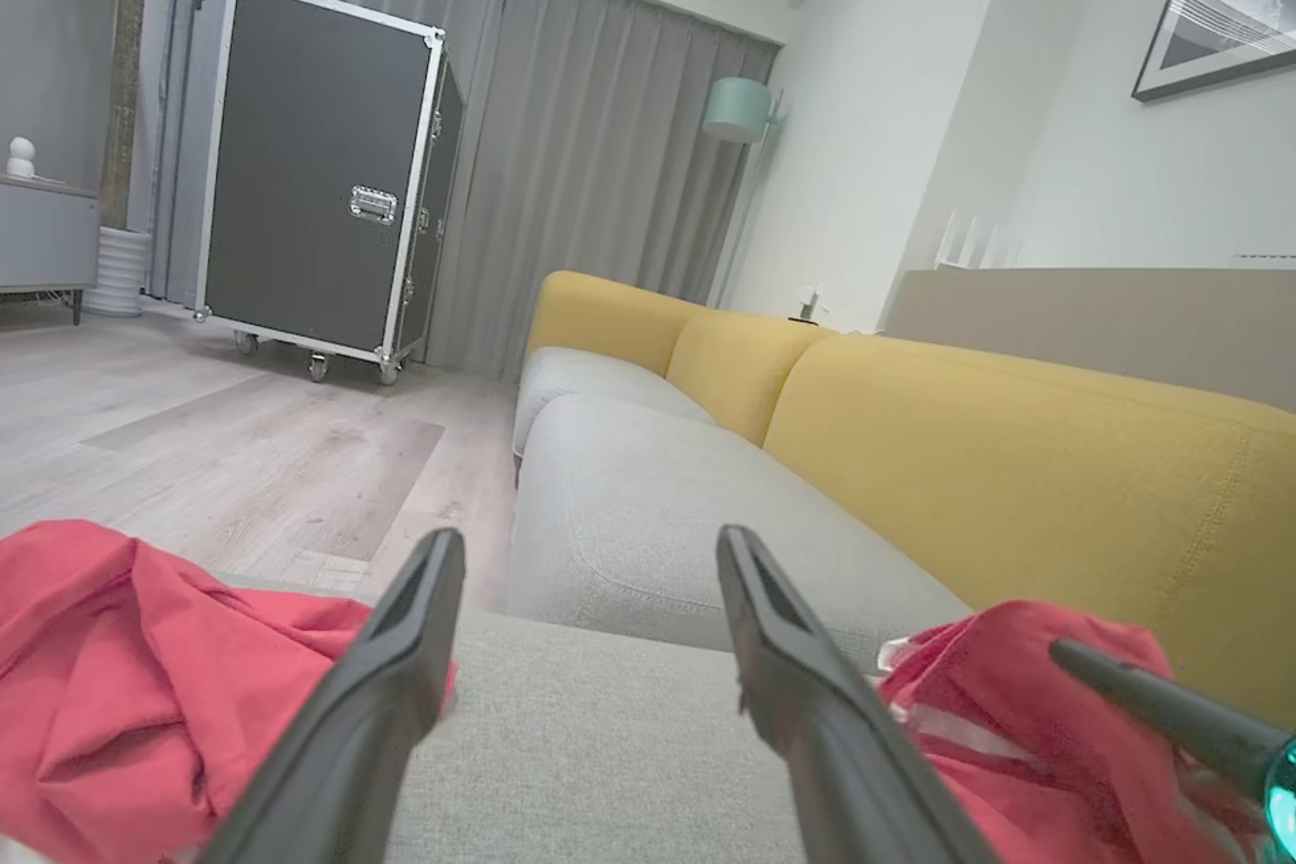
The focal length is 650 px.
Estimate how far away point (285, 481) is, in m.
1.500
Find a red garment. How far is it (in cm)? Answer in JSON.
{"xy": [105, 677], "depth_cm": 21.0}
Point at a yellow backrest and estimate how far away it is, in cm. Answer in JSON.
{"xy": [1148, 502], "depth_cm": 69.5}
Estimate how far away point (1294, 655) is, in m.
0.680
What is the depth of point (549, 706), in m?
0.349
